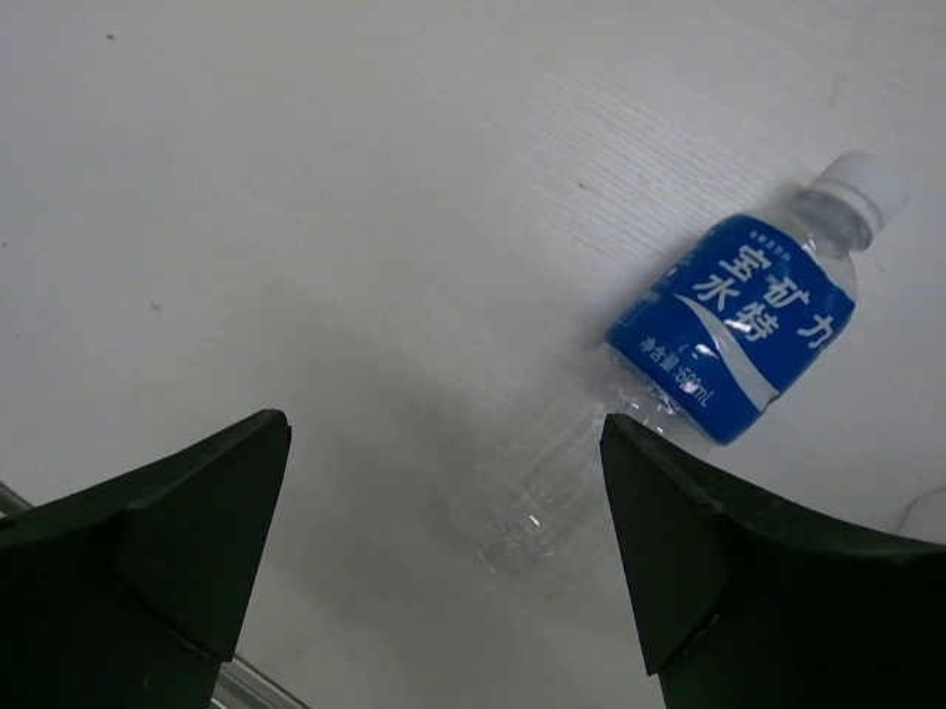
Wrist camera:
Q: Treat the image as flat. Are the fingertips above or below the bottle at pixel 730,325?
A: Below.
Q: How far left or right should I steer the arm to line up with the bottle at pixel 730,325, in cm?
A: Right 10.0 cm.
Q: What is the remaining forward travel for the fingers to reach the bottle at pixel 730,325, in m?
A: Roughly 0.057 m.
